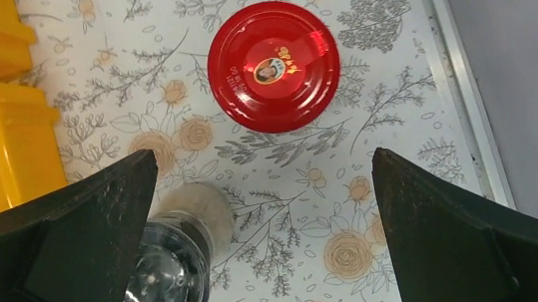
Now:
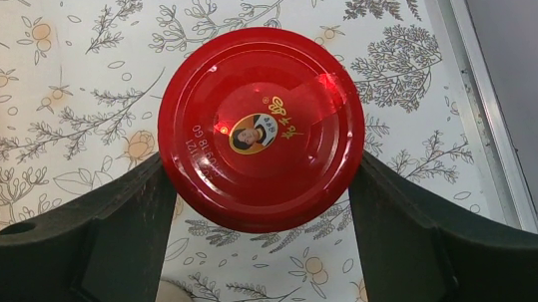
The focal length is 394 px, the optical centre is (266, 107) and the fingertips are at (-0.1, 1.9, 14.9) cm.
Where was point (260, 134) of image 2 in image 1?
[273, 71]
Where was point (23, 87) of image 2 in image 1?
[77, 52]
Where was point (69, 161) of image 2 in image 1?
[120, 108]
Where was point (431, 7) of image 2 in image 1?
out of view
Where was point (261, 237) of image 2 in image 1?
[273, 156]
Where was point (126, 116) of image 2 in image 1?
[161, 69]
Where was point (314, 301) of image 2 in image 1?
[316, 200]
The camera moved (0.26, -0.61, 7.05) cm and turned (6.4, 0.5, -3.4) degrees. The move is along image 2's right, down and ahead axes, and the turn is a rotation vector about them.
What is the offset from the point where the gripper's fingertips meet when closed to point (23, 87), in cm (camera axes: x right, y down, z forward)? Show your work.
Match in image 1: (77, 52)
Lens distortion: small
Corrected for the turn = (77, 52) rotated by (-6.4, -0.5, 3.4) degrees = (77, 85)
Shift in x = 77 − 23 = 54 px
Pixels from centre = 77 − 266 = -189 px
Depth = (focal length × move right − pixels from centre × move ahead) / shift = (394 × 0.26 − (-189) × 7.05) / 54 = (102.44 − (-1332.45)) / 54 = 1434.89 / 54 = 26.6 cm
Right of the camera ≈ -16.7 cm
Down from the camera ≈ -1.4 cm
From the fingertips = (right, down, depth) − fingertips = (-16.7, -1.4, 26.6) − (-0.1, 1.9, 14.9) = (-16.6, -3.3, 11.7) cm
Would the fingertips close on that exact spot? no
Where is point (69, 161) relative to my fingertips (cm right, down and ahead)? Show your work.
Match in image 1: (120, 108)
Lens distortion: small
Corrected for the turn = (120, 108) rotated by (-6.4, -0.5, 3.4) degrees = (114, 143)
Shift in x = 114 − 69 = 45 px
Pixels from centre = 114 − 266 = -152 px
Depth = (focal length × move right − pixels from centre × move ahead) / shift = (394 × 0.26 − (-152) × 7.05) / 45 = (102.44 − (-1071.6)) / 45 = 1174.04 / 45 = 26.1 cm
Right of the camera ≈ -13.3 cm
Down from the camera ≈ 3.7 cm
From the fingertips = (right, down, depth) − fingertips = (-13.3, 3.7, 26.1) − (-0.1, 1.9, 14.9) = (-13.2, 1.8, 11.2) cm
Would the fingertips close on that exact spot? no
